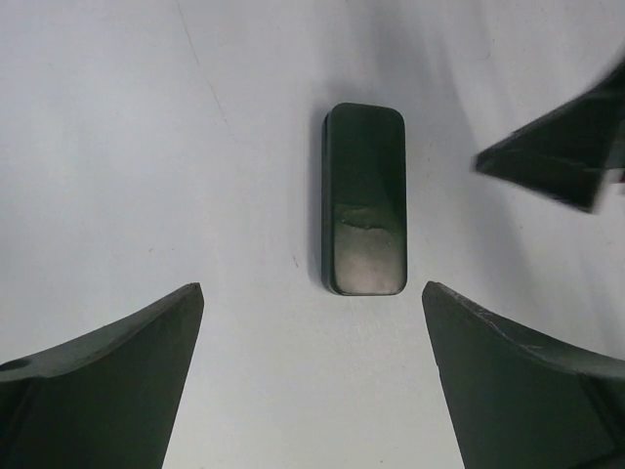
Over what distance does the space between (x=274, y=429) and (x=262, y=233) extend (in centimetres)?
16.3

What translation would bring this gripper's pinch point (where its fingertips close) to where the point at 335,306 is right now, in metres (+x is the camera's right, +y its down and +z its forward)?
(0.019, 0.042, 0.185)

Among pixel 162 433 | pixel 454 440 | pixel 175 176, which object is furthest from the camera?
pixel 454 440

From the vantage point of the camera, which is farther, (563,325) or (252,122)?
(563,325)

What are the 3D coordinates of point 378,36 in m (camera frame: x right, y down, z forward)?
(0.061, -0.195, 0.368)

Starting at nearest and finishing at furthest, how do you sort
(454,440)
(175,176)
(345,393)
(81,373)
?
(81,373) < (175,176) < (345,393) < (454,440)

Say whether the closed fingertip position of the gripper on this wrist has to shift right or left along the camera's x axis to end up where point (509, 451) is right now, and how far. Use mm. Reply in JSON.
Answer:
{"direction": "right", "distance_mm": 45}

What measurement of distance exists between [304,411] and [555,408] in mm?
283

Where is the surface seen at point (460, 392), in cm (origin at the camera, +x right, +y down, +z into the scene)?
(4.3, 4.6, 11.3)

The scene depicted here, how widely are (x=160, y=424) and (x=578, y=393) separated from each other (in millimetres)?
103

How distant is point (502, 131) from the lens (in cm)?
39.9

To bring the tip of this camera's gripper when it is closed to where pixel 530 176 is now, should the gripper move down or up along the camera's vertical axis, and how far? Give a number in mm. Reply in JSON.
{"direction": "up", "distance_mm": 56}

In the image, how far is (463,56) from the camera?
1.289 ft

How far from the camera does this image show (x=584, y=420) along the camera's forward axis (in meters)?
0.061

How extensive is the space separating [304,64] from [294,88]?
0.99 inches

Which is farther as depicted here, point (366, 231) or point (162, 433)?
point (366, 231)

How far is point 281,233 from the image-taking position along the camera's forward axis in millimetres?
327

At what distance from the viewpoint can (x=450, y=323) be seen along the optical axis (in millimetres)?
120

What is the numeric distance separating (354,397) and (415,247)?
14.6 cm

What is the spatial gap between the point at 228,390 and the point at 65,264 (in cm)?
15.6

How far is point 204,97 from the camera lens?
1.044 feet

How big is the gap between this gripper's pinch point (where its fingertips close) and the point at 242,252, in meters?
0.177

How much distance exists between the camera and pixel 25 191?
0.912 feet

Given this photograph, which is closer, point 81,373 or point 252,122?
point 81,373

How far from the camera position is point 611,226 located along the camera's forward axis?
0.429 metres

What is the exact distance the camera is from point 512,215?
0.393 m

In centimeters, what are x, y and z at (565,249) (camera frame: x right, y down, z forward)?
(27.1, 1.3, 40.9)
